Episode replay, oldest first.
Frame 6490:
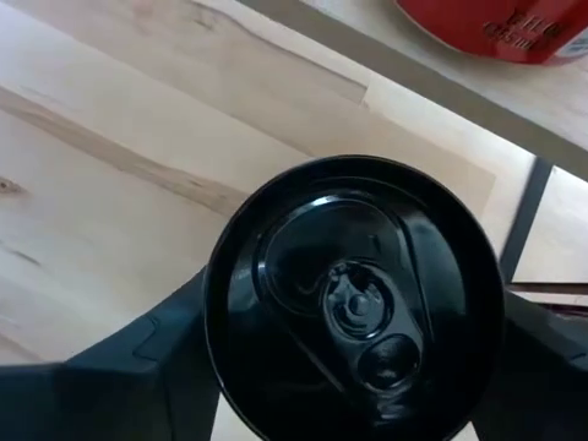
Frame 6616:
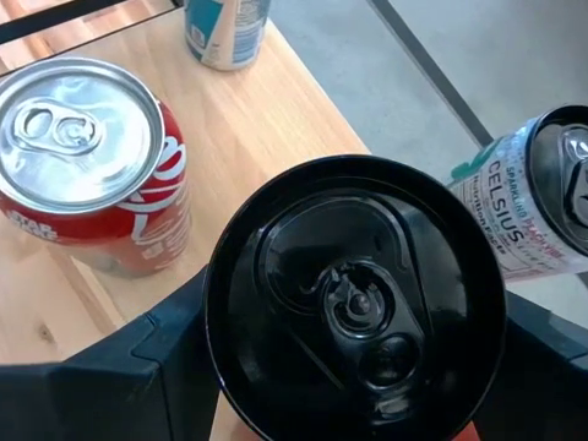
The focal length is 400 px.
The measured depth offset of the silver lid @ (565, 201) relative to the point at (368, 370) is 5.2 centimetres.
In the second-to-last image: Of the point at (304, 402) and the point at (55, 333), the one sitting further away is the point at (55, 333).
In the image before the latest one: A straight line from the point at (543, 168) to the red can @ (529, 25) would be 21.2 centimetres long.
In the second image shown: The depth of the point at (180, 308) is 7.9 centimetres.
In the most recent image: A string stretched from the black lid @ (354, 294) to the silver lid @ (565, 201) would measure 9.1 centimetres.
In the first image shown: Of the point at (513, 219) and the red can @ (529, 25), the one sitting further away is the point at (513, 219).
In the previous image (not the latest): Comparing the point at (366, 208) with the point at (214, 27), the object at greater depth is the point at (214, 27).
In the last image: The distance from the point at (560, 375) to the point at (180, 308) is 6.6 centimetres.
